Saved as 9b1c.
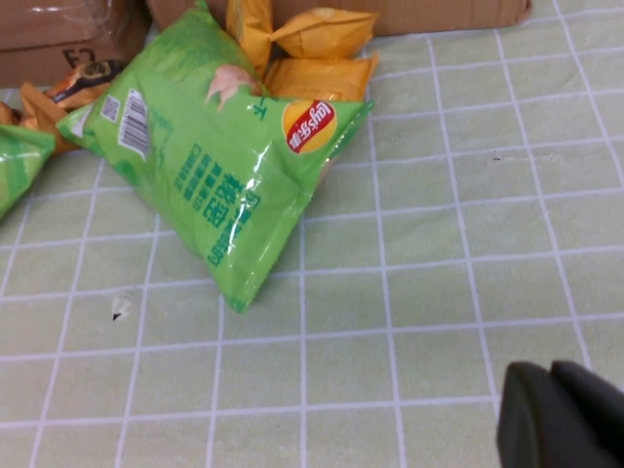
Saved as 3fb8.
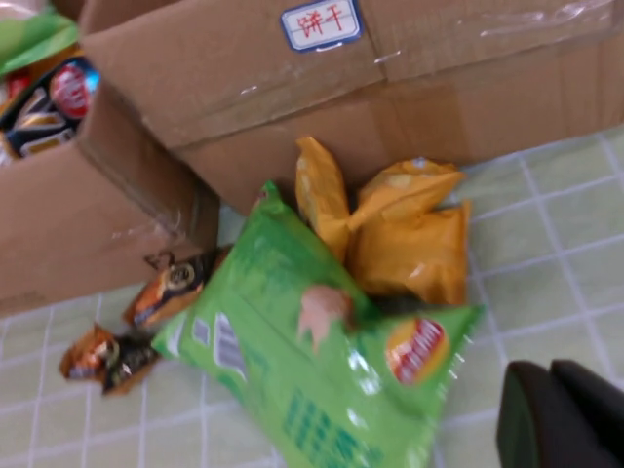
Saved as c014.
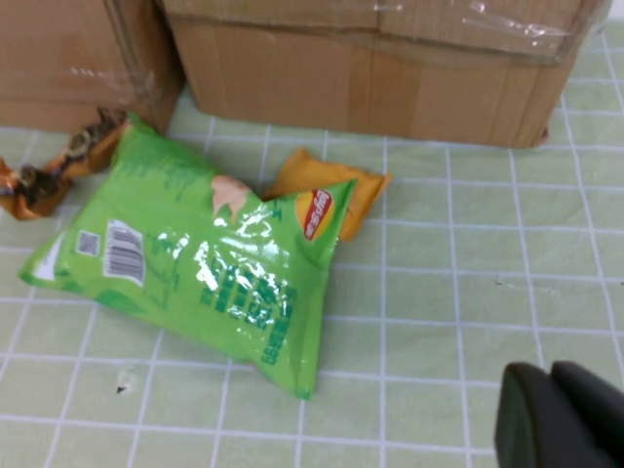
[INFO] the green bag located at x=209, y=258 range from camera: 35 cm
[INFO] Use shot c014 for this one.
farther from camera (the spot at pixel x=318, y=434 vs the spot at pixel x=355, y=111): The spot at pixel x=355, y=111
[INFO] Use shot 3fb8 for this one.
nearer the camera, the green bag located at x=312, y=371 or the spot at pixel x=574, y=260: The green bag located at x=312, y=371
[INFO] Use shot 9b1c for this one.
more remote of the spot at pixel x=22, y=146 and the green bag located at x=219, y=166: The spot at pixel x=22, y=146
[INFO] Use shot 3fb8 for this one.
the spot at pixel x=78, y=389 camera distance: 44 cm
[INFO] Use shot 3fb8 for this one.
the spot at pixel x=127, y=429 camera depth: 41 cm
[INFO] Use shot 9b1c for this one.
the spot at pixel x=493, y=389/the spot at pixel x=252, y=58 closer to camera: The spot at pixel x=493, y=389
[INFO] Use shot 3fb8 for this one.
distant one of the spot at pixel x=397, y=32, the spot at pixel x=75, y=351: The spot at pixel x=75, y=351
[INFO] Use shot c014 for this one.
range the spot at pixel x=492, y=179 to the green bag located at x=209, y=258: 23 cm
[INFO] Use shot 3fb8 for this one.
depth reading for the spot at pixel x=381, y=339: 28 cm
